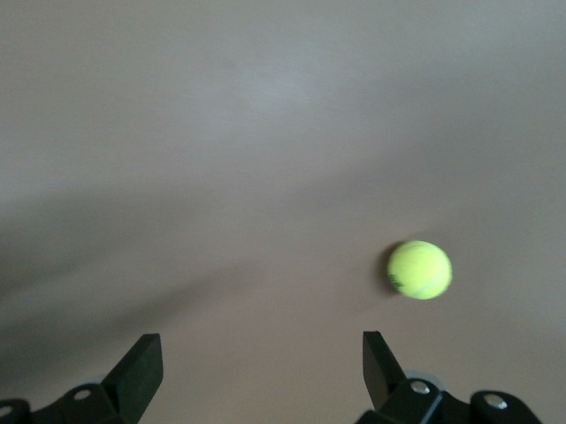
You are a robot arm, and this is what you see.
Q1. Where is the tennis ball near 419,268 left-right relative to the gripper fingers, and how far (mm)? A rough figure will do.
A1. Right: 164 millimetres

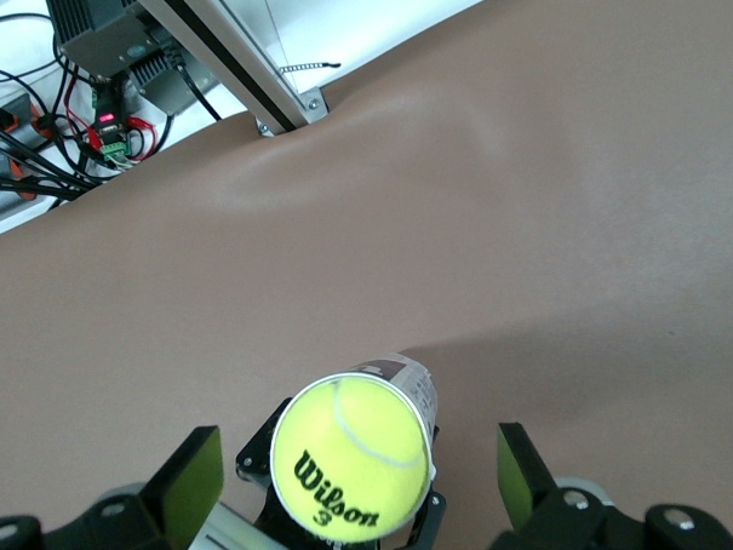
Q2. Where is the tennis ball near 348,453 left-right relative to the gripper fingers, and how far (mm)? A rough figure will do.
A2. Left: 3 millimetres

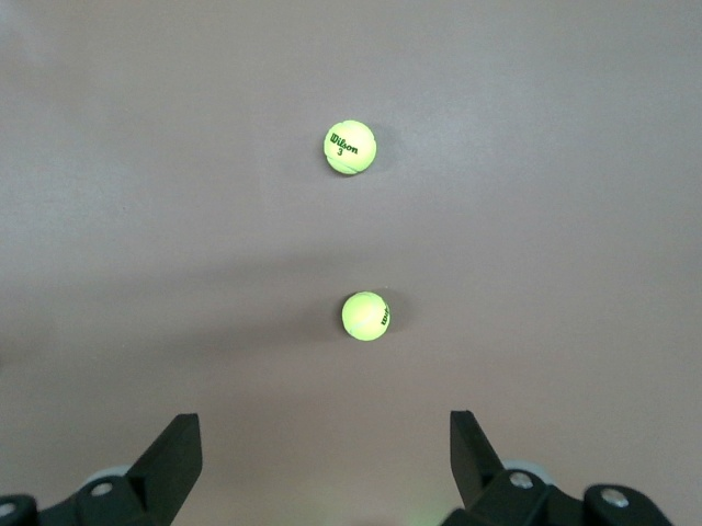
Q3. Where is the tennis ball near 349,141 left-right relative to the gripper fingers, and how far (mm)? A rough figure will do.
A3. Right: 9 millimetres

